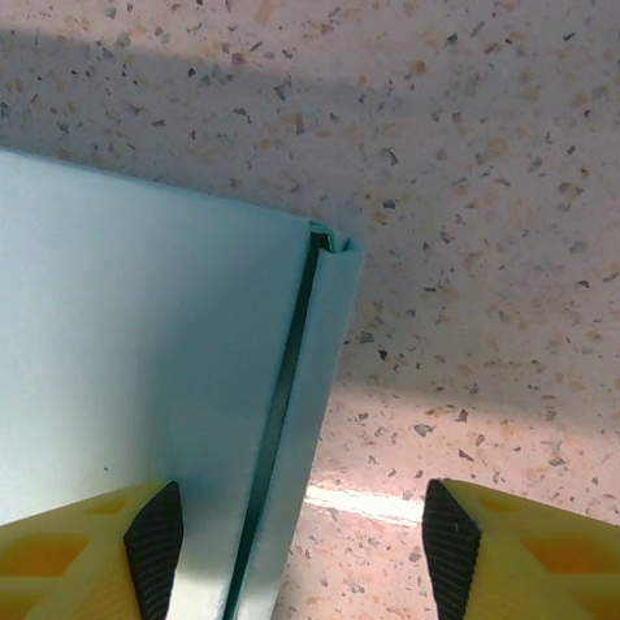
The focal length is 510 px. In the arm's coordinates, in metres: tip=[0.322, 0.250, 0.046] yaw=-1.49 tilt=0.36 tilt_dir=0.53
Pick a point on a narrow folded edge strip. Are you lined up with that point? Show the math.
Narrow folded edge strip: at (316, 377)
Spot straight below the gripper: (305, 490)
Offset right in the image ≈ 0.003 m
Offset up in the image ≈ 0.023 m
Image right, in the arm's axes = (cos(yaw), sin(yaw)) = (cos(-1.49), sin(-1.49)) = (0.081, -0.997)
Image up, in the arm's axes = (-sin(yaw), cos(yaw)) = (0.997, 0.081)
Move = offset right * image right + offset up * image up = 0.003 * (0.081, -0.997) + 0.023 * (0.997, 0.081) = (0.023, -0.001) m
Target = tip + move = (0.322, 0.250) + (0.023, -0.001) = (0.345, 0.249) m
Length of the move = sqrt(0.023^2 + (-0.001)^2) = 0.023 m
Lined up (within 0.02 m)? 0.023 >= 0.02, so no
